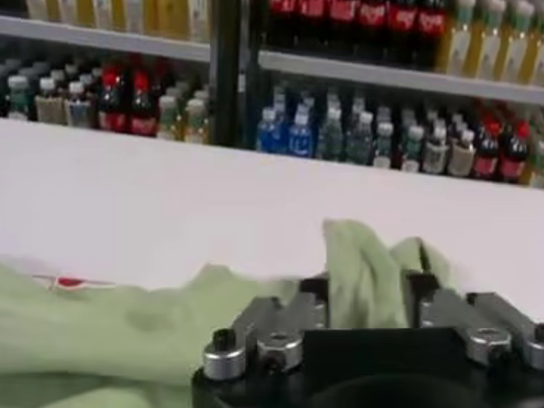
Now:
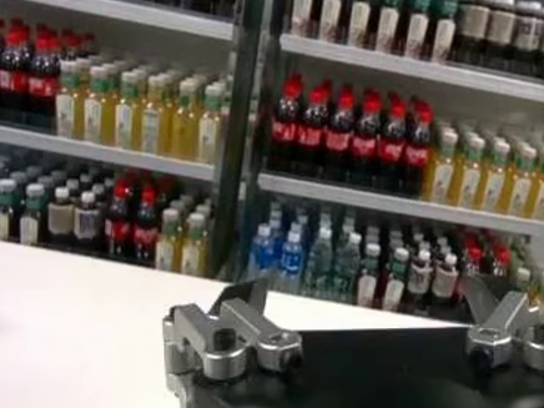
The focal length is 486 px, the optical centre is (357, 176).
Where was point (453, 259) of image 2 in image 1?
[469, 136]
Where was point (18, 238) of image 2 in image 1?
hidden
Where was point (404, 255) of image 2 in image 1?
[418, 133]
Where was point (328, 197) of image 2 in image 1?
[336, 74]
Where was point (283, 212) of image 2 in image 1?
[287, 95]
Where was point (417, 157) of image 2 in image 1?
[432, 24]
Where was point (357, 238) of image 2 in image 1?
[368, 118]
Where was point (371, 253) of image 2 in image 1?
[384, 133]
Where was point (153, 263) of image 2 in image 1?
hidden
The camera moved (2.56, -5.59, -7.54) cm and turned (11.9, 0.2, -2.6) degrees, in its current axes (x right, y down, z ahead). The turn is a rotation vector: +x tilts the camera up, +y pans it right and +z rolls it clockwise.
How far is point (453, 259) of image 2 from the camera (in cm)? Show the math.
In image 1: (469, 136)
Lens distortion: small
With the camera's turn undone = (469, 136) rotated by (-11.9, -0.2, 2.6) degrees = (467, 242)
Parallax in y = 242 - 259 = -17 px
Pixels from centre = 242 - 176 = 66 px
Depth = (focal length · move down - pixels from centre · move ahead) / parallax = (486 · (-5.59) - 66 · (-7.54)) / (-17) = (-2716.74 - (-497.64)) / (-17) = -2219.1 / (-17) = 130.5 cm
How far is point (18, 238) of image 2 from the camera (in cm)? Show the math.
In image 1: hidden, so can't triangulate
Depth by eye ≈ 129.1 cm
